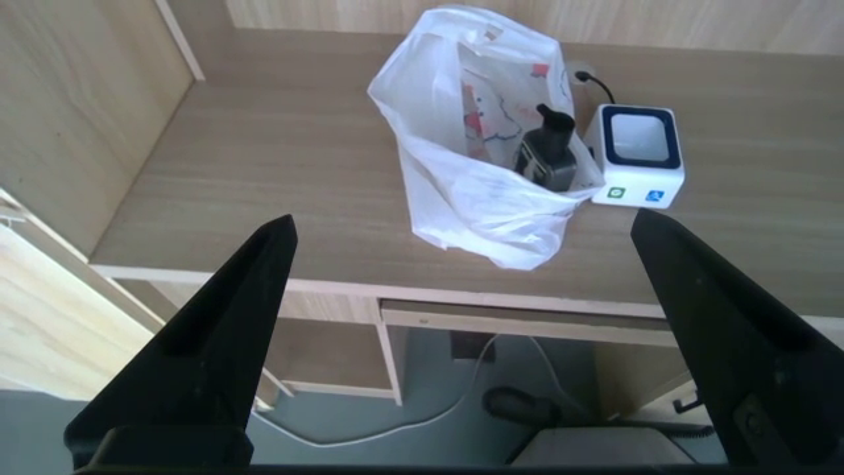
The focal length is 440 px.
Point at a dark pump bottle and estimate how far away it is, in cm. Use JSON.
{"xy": [546, 162], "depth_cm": 44.8}
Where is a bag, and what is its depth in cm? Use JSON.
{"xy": [472, 70], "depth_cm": 61.8}
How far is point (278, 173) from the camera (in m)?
0.564
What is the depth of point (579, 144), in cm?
49.7
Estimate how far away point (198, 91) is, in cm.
65.2
